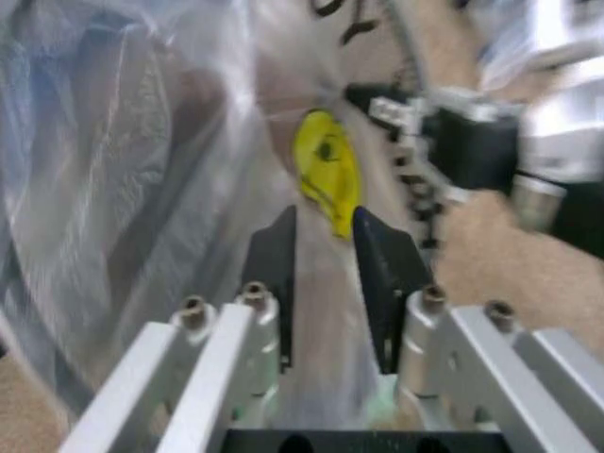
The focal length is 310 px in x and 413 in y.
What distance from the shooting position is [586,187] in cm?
13.4

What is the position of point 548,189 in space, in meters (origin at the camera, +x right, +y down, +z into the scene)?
(0.117, -0.014, 0.143)

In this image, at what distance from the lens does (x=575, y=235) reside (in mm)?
141

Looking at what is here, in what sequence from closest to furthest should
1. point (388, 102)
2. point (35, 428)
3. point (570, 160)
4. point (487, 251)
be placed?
point (570, 160)
point (388, 102)
point (35, 428)
point (487, 251)

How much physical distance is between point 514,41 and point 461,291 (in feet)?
1.37

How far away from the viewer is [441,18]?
749 millimetres

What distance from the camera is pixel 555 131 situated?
5.44 inches

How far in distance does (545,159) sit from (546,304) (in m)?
0.48

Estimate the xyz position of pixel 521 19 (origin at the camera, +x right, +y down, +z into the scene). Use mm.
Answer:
(448, -322, 615)

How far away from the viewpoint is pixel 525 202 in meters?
0.15

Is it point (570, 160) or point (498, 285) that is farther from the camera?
point (498, 285)

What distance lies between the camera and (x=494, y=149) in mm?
151

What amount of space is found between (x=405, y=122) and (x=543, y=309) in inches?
18.76

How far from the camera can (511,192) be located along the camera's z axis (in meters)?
0.16

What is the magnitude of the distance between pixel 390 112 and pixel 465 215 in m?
0.42

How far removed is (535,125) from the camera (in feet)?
0.48
